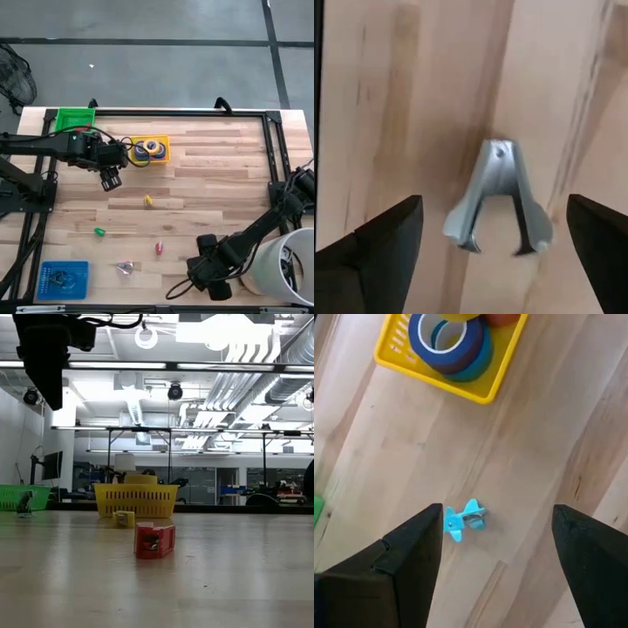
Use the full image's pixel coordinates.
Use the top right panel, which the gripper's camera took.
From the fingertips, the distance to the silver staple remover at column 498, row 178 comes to 0.029 m.
